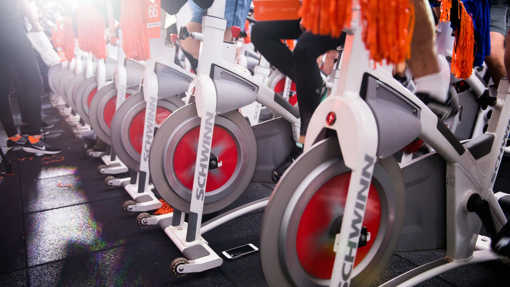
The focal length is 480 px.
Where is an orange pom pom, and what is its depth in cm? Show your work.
Location: (91, 31)
Edges: (85, 5), (98, 58)
Size in the image = √((98 - 85)² + (58 - 5)²) = 55 px
True size ≈ 36.6 cm
Depth = focal length · true size / size in the image = 480 · 36.6 / 55 = 319.4 cm
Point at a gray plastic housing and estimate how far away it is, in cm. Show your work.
Location: (424, 204)
Edges: (421, 249), (429, 153)
Size in the image = √((429 - 421)² + (249 - 153)²) = 96 px
True size ≈ 32.8 cm
Depth = focal length · true size / size in the image = 480 · 32.8 / 96 = 164.0 cm
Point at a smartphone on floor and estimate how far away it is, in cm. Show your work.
Location: (240, 251)
Edges: (223, 255), (258, 248)
Size in the image = √((258 - 223)² + (255 - 248)²) = 36 px
True size ≈ 14.1 cm
Depth = focal length · true size / size in the image = 480 · 14.1 / 36 = 188.0 cm
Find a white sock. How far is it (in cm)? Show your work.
Location: (435, 82)
Edges: (429, 95), (447, 61)
Size in the image = √((447 - 429)² + (95 - 61)²) = 38 px
True size ≈ 12.4 cm
Depth = focal length · true size / size in the image = 480 · 12.4 / 38 = 156.6 cm
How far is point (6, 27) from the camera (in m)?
3.14
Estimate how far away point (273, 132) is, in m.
2.19
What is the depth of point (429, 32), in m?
1.42
